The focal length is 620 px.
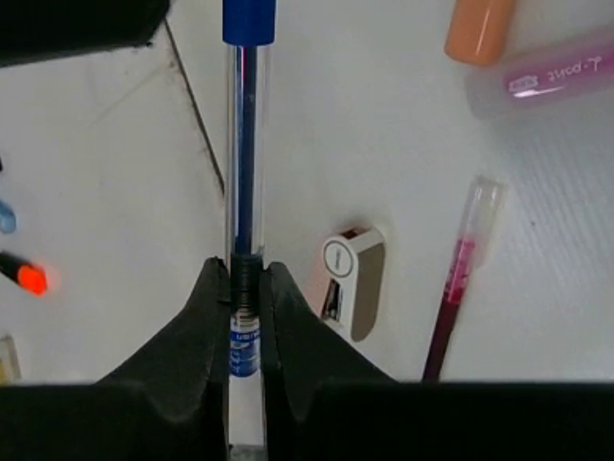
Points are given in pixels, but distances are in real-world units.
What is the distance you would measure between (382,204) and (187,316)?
0.251 metres

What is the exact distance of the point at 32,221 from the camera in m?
0.645

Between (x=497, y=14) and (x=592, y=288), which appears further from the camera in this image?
(x=592, y=288)

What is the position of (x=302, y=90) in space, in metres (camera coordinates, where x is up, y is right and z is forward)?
(0.082, -0.003, 0.363)

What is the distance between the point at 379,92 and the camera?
0.329 meters

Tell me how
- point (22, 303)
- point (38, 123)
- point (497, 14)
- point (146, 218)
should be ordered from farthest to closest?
point (22, 303), point (38, 123), point (146, 218), point (497, 14)

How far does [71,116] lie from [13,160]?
0.151 meters

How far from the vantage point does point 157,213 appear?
485 millimetres

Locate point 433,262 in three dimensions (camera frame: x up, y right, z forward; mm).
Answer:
(-17, 66, 337)

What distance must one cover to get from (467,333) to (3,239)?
0.581 m

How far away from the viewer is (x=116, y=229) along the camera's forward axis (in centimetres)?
53.3

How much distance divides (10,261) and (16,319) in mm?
89

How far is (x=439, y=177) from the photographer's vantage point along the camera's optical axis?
1.053 ft

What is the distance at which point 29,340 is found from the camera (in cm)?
73.1

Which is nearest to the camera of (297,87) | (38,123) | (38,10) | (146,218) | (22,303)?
(38,10)

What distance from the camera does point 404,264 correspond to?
1.145 feet

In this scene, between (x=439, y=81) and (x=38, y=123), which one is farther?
(x=38, y=123)

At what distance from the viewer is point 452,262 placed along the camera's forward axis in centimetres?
32.6

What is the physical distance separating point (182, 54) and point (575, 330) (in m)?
0.299

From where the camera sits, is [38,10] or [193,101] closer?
[38,10]

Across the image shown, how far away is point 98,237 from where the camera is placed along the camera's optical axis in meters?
0.559

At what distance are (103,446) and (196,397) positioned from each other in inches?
1.30

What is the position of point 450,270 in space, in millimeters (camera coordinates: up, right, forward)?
(-20, 73, 328)
